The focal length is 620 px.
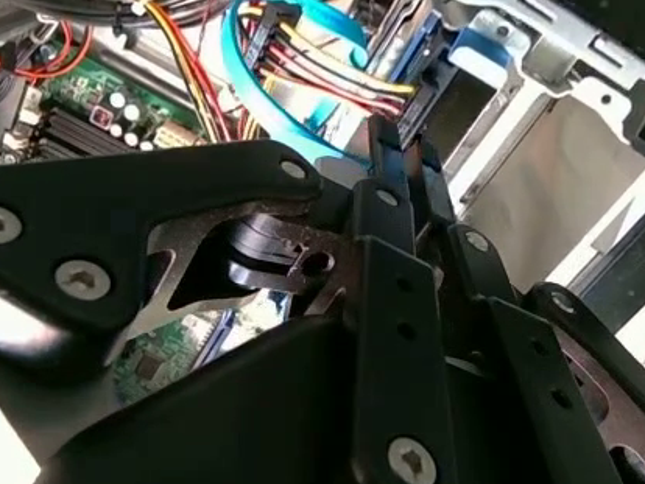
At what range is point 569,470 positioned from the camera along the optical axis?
0.239 feet

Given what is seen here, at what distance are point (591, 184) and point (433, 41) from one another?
0.10 metres

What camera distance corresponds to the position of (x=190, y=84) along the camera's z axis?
0.26 m

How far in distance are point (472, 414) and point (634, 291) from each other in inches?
4.75

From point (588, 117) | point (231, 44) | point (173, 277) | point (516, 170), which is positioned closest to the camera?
point (173, 277)

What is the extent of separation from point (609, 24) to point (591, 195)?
0.332 ft

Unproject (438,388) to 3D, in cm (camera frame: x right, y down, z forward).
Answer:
(1.4, 1.8, 7.6)

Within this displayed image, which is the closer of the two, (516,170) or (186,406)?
(186,406)

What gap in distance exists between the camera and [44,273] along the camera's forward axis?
2.76 inches

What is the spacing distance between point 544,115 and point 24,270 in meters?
0.30

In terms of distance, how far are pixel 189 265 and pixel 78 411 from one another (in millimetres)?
41

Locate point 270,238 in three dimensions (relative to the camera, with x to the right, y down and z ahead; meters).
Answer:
(-0.009, -0.001, 0.109)

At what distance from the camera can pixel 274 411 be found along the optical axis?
74 millimetres

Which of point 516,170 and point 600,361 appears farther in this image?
point 516,170

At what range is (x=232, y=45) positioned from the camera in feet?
0.57

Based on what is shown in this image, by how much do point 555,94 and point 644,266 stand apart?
57 millimetres

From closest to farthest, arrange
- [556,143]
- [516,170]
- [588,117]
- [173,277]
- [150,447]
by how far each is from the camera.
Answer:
[150,447] < [173,277] < [588,117] < [556,143] < [516,170]

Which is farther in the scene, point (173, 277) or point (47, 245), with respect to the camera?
point (173, 277)

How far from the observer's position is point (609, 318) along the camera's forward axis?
0.610 ft

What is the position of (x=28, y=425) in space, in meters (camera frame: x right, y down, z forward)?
(-0.031, 0.019, 0.067)

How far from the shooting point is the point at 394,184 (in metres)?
0.13

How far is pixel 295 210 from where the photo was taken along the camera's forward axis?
10.9cm

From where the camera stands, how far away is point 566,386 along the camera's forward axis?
88 mm
